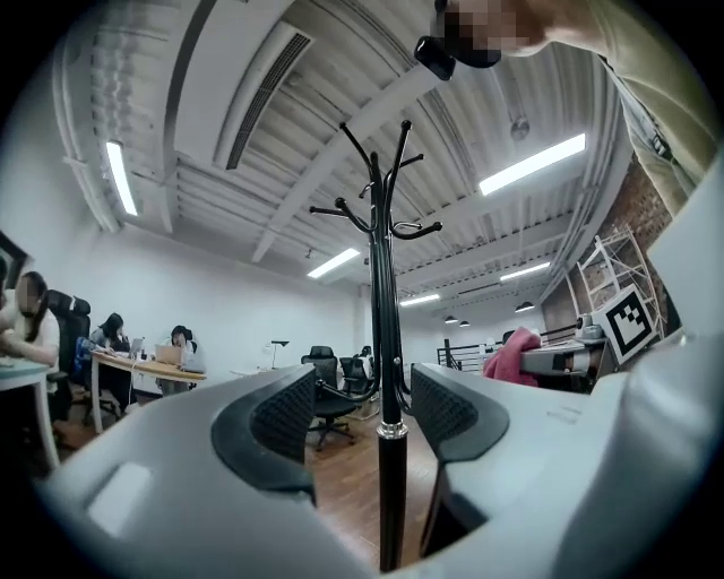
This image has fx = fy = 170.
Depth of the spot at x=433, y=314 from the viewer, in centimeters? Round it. It's 506 centimeters away.
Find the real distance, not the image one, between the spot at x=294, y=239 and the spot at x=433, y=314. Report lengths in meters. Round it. Straight line: 4.43 meters.
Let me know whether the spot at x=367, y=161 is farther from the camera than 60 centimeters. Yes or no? no
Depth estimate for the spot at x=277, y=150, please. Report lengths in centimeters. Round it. Depth: 139 centimeters.
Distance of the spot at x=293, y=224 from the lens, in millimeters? Around 2503 millimeters.
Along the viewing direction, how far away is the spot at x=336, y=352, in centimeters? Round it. The camera is 387 centimeters from the spot at x=336, y=352.
